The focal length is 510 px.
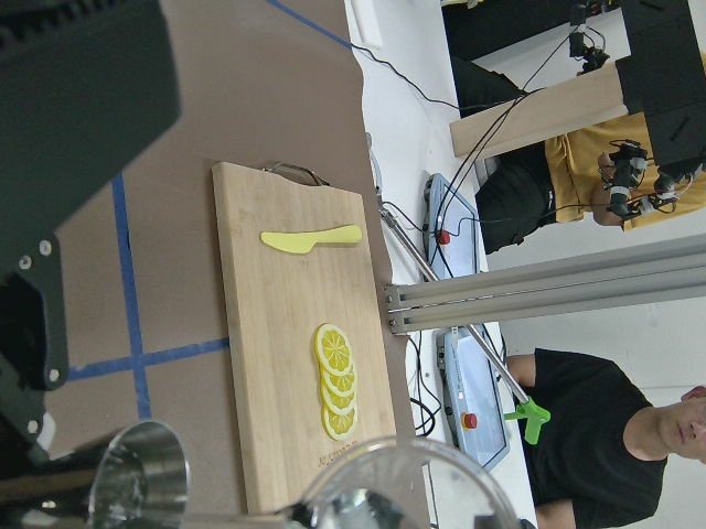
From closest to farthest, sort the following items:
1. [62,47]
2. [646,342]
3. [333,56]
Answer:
[62,47], [333,56], [646,342]

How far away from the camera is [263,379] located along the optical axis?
47.7 cm

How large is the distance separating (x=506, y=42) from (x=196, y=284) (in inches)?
91.27

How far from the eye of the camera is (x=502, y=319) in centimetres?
61.0

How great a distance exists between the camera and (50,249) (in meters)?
0.188

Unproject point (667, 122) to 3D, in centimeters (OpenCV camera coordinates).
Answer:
(64.3, -28.7, 104.3)

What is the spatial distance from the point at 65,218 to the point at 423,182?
1069 millimetres

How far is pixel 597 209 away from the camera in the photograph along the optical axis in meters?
1.581

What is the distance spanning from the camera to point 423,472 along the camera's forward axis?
0.708 ft

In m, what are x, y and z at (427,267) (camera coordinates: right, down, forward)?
(0.140, 0.009, 0.978)

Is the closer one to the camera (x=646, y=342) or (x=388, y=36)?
(x=388, y=36)

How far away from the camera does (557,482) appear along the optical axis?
1.422 metres

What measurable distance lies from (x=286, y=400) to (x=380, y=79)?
76.1 cm

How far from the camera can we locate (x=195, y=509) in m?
0.413

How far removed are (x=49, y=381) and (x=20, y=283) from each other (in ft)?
0.122

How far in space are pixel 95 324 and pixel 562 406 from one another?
1359mm

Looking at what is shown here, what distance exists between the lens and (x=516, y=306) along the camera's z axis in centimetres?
60.0

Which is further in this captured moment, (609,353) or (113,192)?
(609,353)

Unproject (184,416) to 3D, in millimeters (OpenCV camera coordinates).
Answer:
(-140, 127, 422)

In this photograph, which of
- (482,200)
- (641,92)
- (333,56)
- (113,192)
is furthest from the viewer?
(482,200)

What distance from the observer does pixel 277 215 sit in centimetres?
53.3

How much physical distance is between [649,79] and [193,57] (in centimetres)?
97.3

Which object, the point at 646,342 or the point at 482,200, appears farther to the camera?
the point at 646,342
